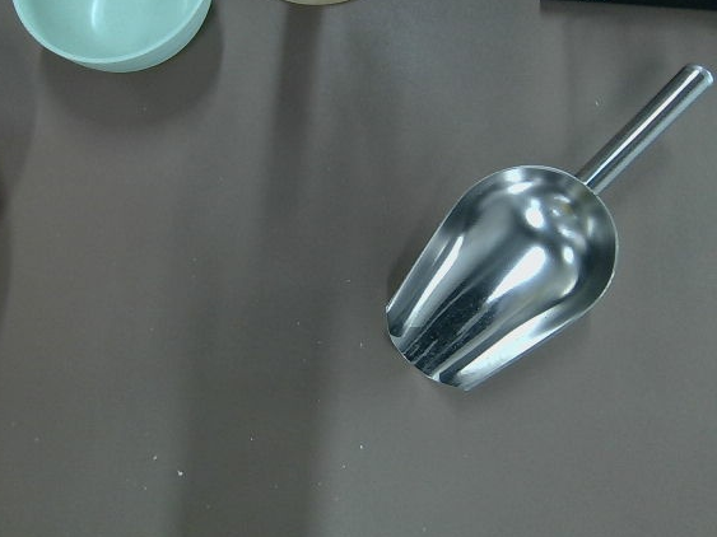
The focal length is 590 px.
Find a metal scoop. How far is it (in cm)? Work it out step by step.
Pixel: (517, 262)
Opposite edges: (522, 166), (606, 286)
Size in the image = √((606 - 522)² + (286 - 166)²) = 146 px
Actual size ≈ 8.3 cm
Distance = focal length · actual size / size in the image = 590 · 8.3 / 146 = 33.5 cm
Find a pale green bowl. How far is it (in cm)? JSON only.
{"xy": [115, 0], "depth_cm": 42.6}
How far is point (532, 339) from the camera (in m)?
0.346
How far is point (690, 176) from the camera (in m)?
0.380
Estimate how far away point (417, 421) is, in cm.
37.3
